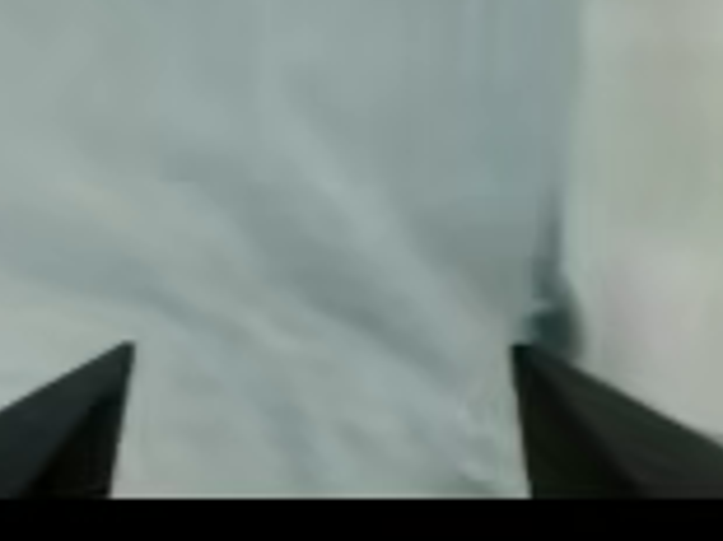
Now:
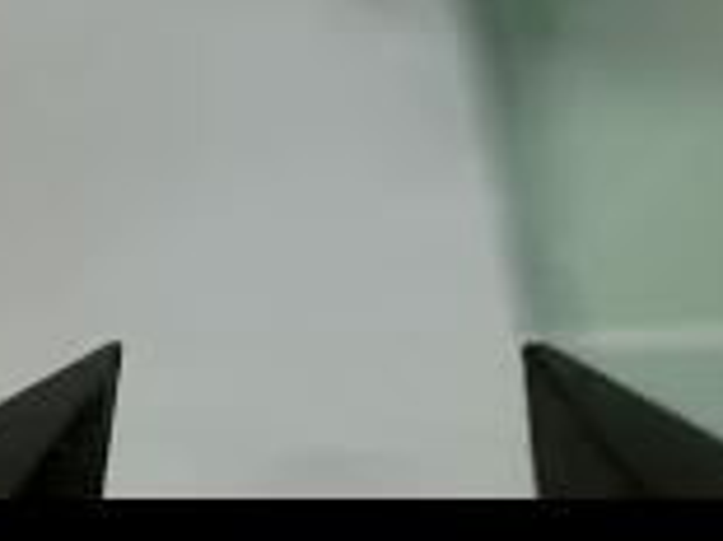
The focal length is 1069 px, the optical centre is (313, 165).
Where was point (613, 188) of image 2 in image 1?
out of view
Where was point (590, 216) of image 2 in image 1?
out of view
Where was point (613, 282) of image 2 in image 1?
out of view
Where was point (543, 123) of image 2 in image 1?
out of view
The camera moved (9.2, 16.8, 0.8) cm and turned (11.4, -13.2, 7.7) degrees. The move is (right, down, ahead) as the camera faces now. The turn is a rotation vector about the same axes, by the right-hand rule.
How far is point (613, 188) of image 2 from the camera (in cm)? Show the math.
In image 1: out of view, so can't triangulate
Depth ≈ 21.1 cm
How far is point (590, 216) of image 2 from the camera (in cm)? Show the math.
In image 1: out of view, so can't triangulate
Depth ≈ 21.7 cm
